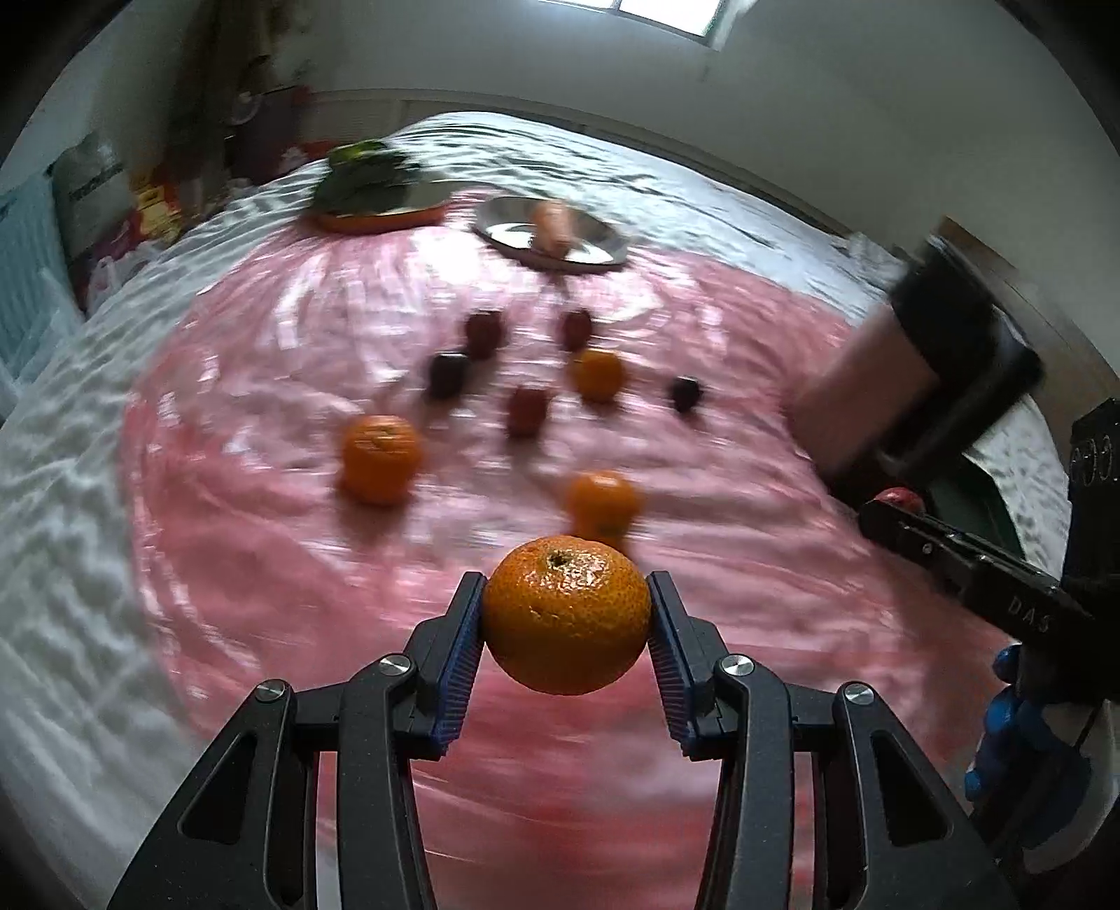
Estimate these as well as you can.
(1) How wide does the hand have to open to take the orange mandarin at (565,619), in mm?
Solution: A grasp on the orange mandarin at (565,619) requires a jaw opening of about 42 mm.
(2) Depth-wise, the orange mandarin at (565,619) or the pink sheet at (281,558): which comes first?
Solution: Checking the orange mandarin at (565,619) against the pink sheet at (281,558), the one with less depth is the orange mandarin.
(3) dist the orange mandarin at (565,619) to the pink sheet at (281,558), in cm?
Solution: The real-world distance between the orange mandarin at (565,619) and the pink sheet at (281,558) is approximately 14.1 cm.
